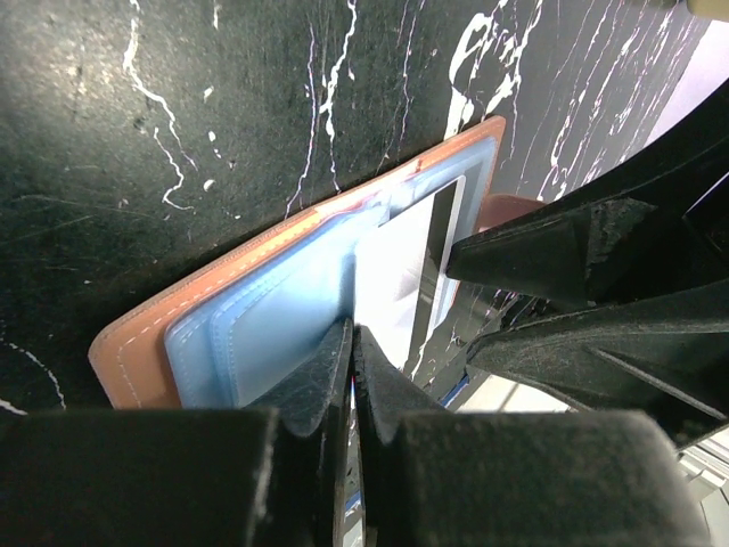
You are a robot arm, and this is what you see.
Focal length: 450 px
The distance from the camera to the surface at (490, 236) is 171 mm.
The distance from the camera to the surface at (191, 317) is 89 mm.
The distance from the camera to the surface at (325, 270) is 121 mm.
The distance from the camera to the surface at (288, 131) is 93 mm.
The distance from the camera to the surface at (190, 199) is 83 mm.
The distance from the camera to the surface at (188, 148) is 77 mm.
